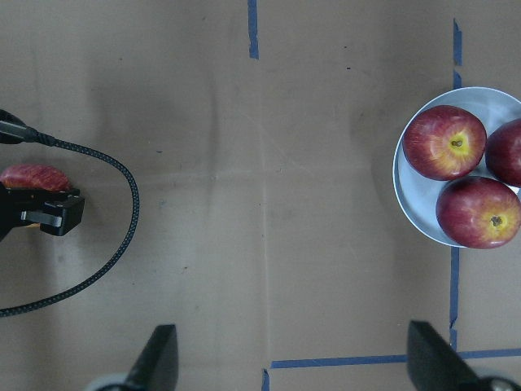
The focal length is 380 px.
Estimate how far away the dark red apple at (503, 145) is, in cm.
41.4
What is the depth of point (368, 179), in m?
0.446
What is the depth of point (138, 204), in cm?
44.2
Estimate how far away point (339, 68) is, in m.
0.432
